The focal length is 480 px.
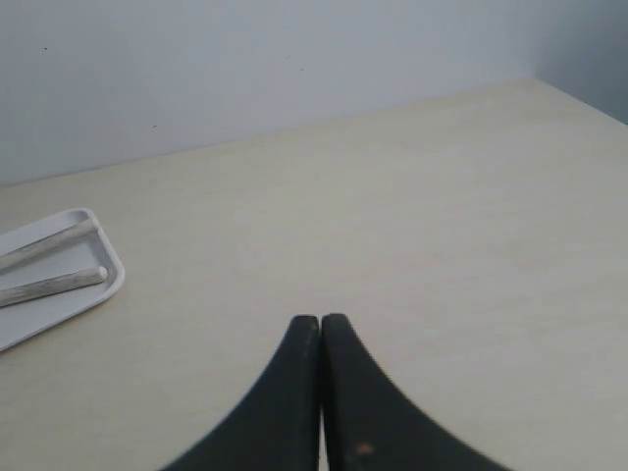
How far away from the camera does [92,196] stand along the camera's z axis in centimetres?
60.1

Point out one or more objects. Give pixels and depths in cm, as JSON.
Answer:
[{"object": "stick butts", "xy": [59, 283], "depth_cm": 44.7}]

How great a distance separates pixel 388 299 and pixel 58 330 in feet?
0.900

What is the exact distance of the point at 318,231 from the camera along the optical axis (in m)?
0.471

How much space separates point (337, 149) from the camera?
24.07 inches

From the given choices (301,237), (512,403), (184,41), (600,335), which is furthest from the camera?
(184,41)

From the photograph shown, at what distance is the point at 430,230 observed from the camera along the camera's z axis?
1.468ft

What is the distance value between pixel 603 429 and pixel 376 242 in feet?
0.723

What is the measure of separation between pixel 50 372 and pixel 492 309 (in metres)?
0.334

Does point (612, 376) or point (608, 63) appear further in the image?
point (608, 63)

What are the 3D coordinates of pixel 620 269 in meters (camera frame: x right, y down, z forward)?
(0.236, 0.040, 0.374)

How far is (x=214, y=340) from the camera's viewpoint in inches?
14.59

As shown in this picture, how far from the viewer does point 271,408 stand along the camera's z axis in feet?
0.252

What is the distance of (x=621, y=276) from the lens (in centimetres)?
36.8

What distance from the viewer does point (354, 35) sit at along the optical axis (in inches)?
24.37

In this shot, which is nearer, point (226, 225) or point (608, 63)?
point (226, 225)

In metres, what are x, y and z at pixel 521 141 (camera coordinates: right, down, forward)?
(0.241, -0.087, 0.562)

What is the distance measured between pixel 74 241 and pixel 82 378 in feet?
0.636
